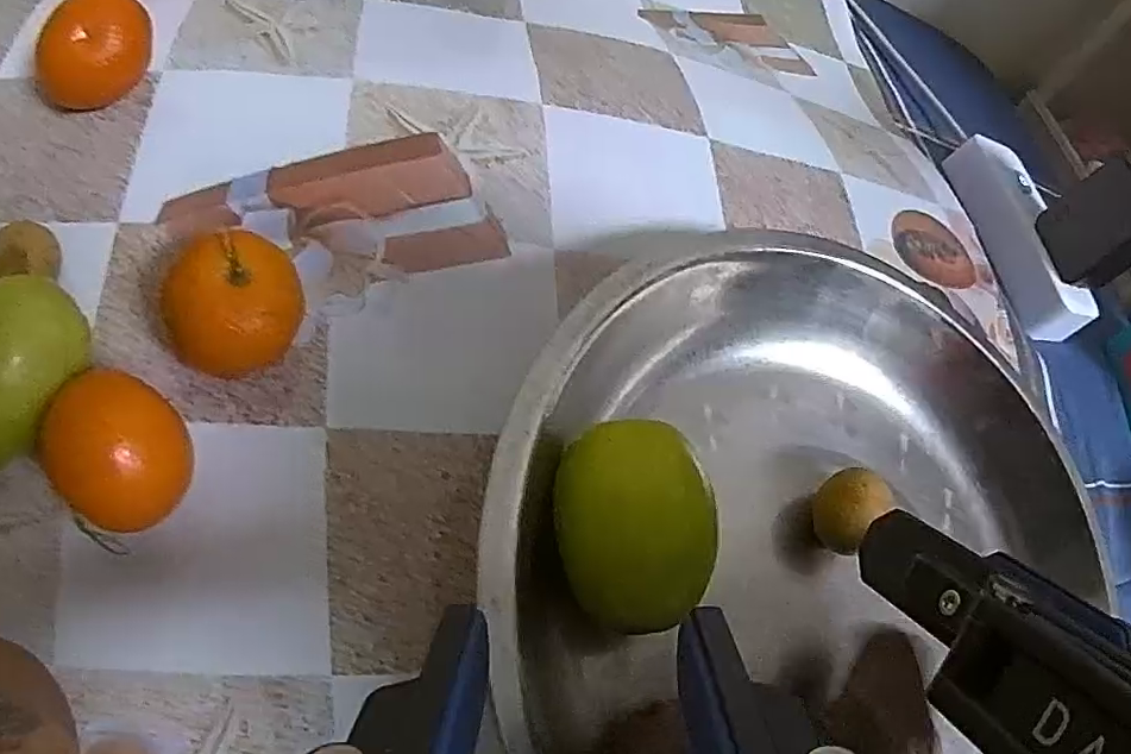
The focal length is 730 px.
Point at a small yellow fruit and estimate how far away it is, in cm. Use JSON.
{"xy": [849, 500], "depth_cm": 20.3}
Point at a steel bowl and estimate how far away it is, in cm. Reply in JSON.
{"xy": [797, 360], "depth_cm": 24.0}
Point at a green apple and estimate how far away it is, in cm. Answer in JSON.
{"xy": [17, 339], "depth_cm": 12.3}
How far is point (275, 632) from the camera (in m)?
0.15
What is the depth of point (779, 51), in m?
0.35
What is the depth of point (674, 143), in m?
0.26
